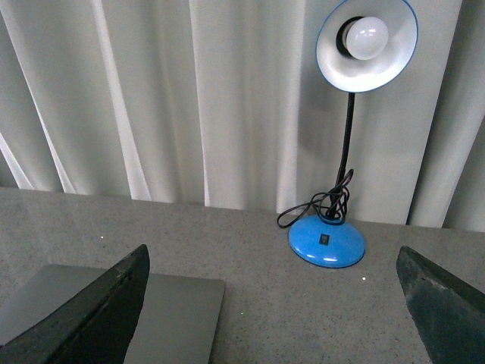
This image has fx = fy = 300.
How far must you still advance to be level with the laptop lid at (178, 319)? 19.1 centimeters
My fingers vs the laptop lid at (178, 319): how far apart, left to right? 9.8 centimeters left
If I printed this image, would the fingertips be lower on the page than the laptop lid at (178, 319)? no
